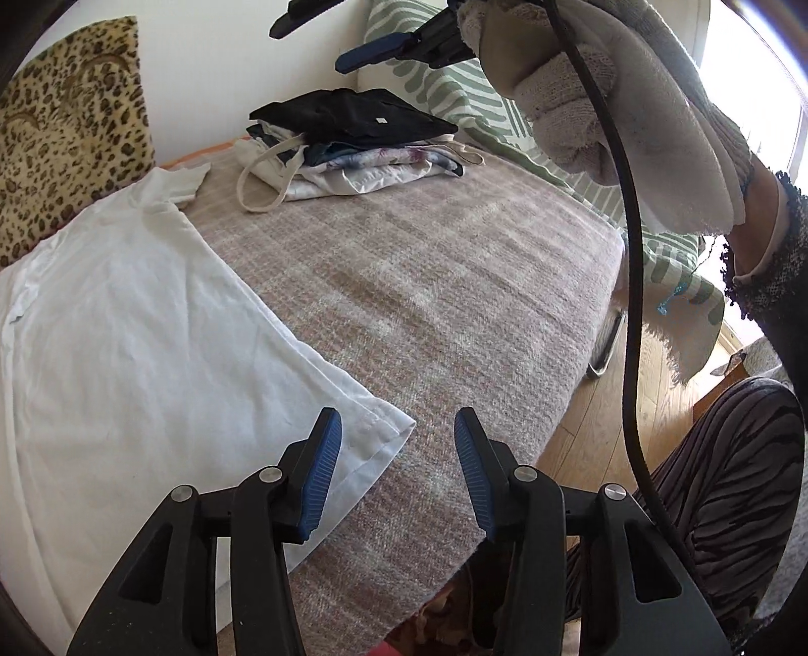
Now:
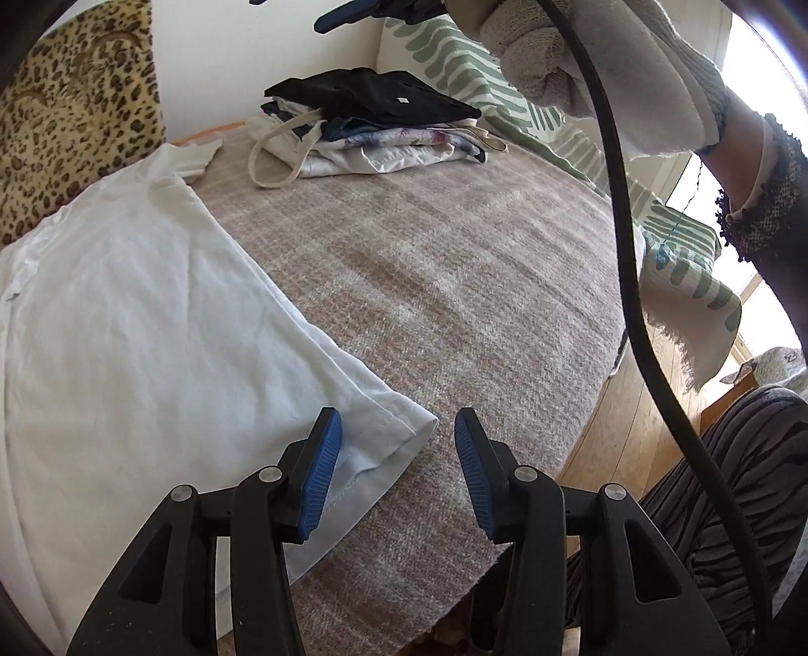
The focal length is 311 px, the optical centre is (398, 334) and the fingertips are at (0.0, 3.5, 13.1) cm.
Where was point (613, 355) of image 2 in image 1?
[586, 356]
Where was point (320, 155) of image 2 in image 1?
[304, 178]
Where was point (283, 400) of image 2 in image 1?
[278, 409]
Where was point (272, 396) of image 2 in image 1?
[269, 406]
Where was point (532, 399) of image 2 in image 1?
[503, 401]
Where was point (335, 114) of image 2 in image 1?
[317, 140]
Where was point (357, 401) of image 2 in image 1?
[346, 406]
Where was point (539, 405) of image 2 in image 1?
[510, 406]
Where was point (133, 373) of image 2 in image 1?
[140, 390]
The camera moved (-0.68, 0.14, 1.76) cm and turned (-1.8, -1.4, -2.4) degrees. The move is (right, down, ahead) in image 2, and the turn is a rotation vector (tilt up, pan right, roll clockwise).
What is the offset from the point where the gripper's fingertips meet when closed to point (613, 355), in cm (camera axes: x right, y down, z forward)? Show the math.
Match in image 1: (586, 356)
Lens distortion: too large to triangulate
Depth by eye ≈ 18.0 cm
Right of the camera ≈ 15.1 cm
Down from the camera ≈ 1.5 cm
Offset = (right, down, depth) - fingertips = (15.1, 1.5, 18.0) - (0.0, 3.5, 13.1) = (15.1, -2.0, 4.9) cm
Is that point where the fingertips would close? no
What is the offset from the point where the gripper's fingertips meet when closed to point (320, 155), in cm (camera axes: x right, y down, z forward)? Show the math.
Match in image 1: (304, 178)
Lens distortion: too large to triangulate
Depth by eye ≈ 24.2 cm
Right of the camera ≈ -7.0 cm
Down from the camera ≈ -16.2 cm
Offset = (right, down, depth) - fingertips = (-7.0, -16.2, 24.2) - (0.0, 3.5, 13.1) = (-7.0, -19.7, 11.1) cm
Is that point where the fingertips would close? no
